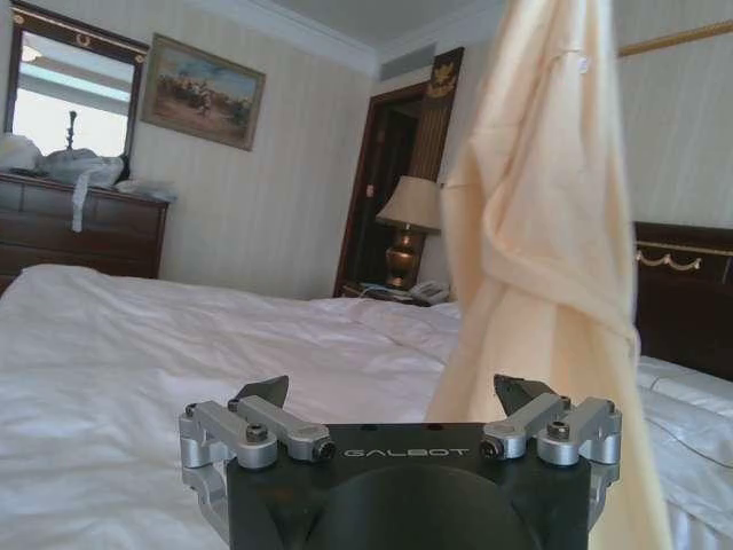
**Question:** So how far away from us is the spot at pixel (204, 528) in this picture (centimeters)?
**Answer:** Approximately 46.3cm

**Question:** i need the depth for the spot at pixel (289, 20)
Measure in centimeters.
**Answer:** Approximately 355.9cm

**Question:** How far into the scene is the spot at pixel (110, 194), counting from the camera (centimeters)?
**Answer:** Approximately 275.5cm

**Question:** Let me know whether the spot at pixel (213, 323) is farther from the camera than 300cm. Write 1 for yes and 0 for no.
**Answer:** 0

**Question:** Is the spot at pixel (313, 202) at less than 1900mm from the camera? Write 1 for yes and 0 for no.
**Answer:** 0

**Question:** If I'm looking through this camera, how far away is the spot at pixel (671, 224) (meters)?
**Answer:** Approximately 1.820m

